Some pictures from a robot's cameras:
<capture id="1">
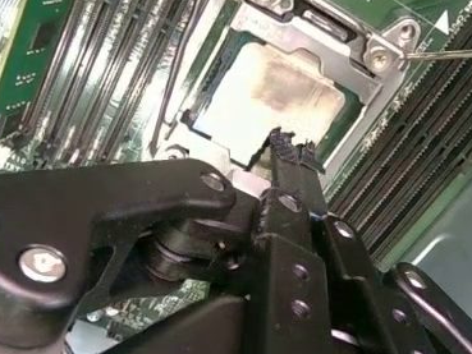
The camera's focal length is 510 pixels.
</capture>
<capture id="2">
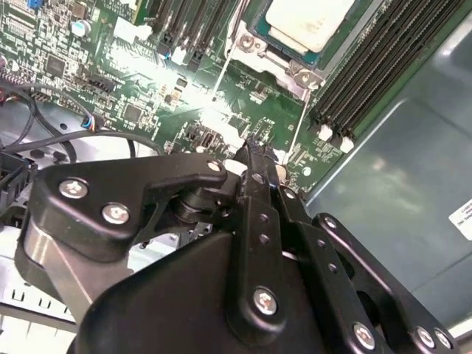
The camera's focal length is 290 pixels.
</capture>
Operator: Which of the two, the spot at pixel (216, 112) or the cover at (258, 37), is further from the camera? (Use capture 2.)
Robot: The spot at pixel (216, 112)
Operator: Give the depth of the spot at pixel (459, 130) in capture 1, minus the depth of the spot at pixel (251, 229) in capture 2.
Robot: 11.4 cm
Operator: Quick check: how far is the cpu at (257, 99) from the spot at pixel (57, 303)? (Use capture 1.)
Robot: Approximately 13.0 cm
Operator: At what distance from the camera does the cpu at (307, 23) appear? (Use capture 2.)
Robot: Approximately 17.8 cm
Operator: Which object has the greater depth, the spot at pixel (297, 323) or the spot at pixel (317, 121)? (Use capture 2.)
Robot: The spot at pixel (317, 121)
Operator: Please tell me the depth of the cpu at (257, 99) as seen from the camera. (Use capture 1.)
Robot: Approximately 18.4 cm
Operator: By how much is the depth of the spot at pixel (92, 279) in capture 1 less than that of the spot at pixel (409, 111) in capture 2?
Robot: 10.3 cm
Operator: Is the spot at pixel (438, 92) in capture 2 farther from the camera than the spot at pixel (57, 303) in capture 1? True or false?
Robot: True
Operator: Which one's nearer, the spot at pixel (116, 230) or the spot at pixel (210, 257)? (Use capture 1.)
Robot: The spot at pixel (116, 230)
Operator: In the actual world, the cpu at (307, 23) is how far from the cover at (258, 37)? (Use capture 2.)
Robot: Approximately 3.0 cm
